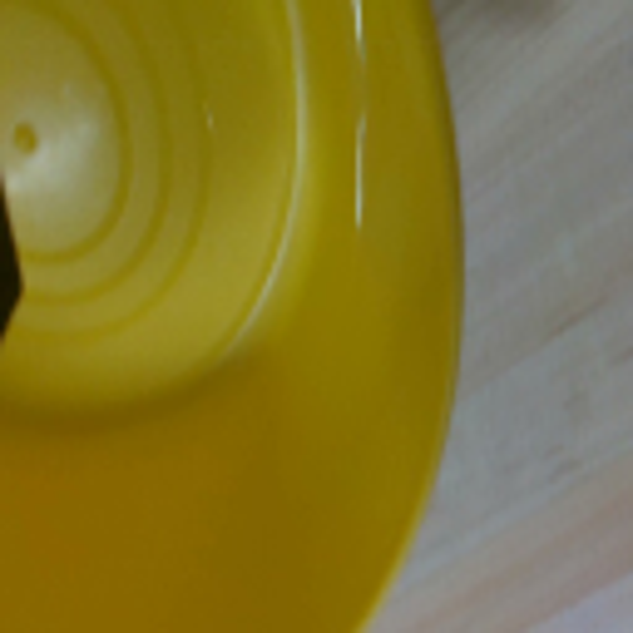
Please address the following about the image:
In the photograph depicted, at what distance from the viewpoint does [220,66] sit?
0.099m

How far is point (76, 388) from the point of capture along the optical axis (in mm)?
117

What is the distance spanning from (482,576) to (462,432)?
0.124ft

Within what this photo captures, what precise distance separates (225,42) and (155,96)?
0.044 feet

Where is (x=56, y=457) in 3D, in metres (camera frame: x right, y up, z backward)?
(-0.050, -0.020, -0.117)

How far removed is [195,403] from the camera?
0.381 feet

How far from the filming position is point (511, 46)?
0.098 metres

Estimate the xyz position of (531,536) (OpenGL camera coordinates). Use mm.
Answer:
(52, -40, -150)

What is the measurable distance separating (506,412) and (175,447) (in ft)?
0.228

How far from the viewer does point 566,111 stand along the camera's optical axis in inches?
4.08

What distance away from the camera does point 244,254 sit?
0.110 m

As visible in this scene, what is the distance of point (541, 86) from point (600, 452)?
0.069m

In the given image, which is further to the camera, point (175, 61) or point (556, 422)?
point (556, 422)

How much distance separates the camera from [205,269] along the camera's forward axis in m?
0.111

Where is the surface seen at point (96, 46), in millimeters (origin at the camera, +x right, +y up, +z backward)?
(-35, 32, -98)

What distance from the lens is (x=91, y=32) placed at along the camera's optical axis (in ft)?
0.317

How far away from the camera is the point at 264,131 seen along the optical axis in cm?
10.2

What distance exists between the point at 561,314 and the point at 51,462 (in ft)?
0.330

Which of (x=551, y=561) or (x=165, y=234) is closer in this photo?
(x=165, y=234)

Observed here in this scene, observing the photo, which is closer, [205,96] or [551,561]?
[205,96]

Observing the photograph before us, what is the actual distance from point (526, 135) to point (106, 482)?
0.090m
